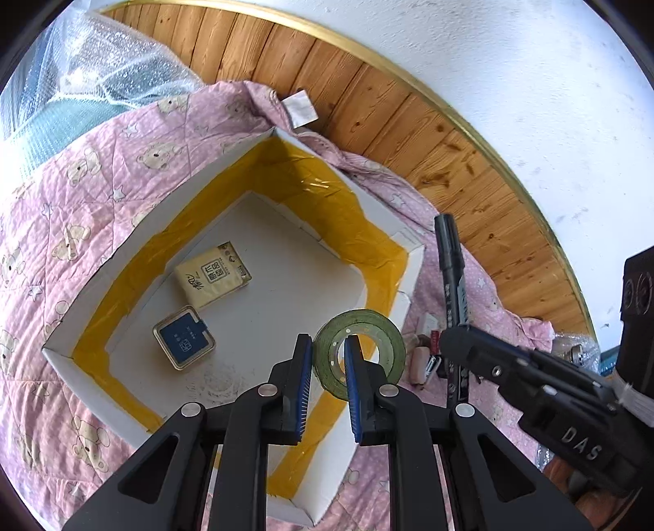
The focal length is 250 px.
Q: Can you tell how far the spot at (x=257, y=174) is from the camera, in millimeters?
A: Roughly 295mm.
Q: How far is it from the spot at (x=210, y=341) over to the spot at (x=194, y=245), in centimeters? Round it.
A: Somewhere around 12cm.
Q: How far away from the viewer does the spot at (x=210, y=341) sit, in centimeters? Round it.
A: 20cm, roughly.
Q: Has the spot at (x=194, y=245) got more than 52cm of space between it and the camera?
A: No.
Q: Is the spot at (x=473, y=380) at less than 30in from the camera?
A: Yes.
